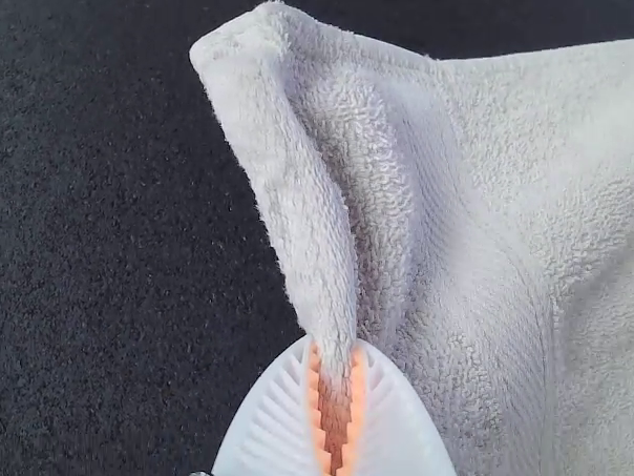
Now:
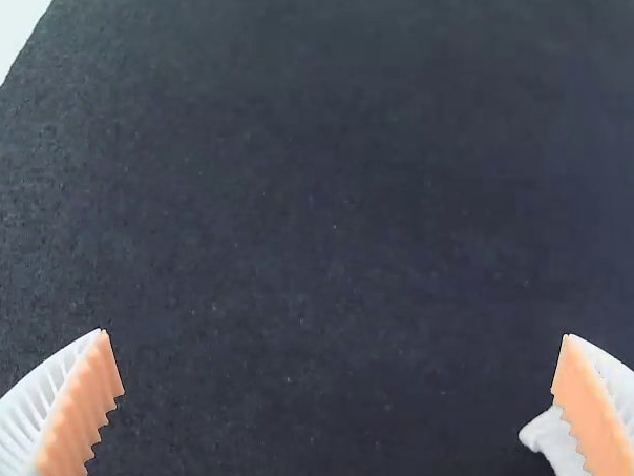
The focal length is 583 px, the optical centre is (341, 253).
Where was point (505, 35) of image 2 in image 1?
out of view
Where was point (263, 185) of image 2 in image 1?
[18, 207]
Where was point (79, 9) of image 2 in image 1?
out of view
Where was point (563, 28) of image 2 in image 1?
out of view
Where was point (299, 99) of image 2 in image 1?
[56, 38]
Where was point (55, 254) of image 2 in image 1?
out of view
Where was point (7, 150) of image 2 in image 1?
out of view
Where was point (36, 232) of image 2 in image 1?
out of view
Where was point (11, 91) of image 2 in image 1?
out of view
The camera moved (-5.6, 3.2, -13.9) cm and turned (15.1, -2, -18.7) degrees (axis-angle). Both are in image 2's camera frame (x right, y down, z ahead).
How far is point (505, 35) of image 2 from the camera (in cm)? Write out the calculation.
Same point in image 1: out of view, so can't triangulate
Depth by eye ≈ 46.0 cm
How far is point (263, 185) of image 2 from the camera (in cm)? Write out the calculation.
Same point in image 1: (18, 207)
Lens distortion: too large to triangulate
Depth by eye ≈ 30.8 cm
